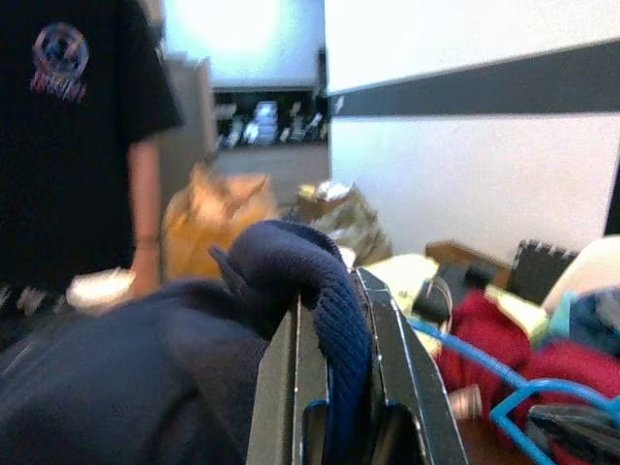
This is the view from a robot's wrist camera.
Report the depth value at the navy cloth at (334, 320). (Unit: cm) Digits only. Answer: 7.3
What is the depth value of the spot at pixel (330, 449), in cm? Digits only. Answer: 6.7
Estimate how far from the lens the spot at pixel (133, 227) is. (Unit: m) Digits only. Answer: 0.838
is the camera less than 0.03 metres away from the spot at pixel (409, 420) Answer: no
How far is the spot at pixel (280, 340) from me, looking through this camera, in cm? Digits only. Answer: 7.4
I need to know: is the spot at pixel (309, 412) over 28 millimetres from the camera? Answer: yes
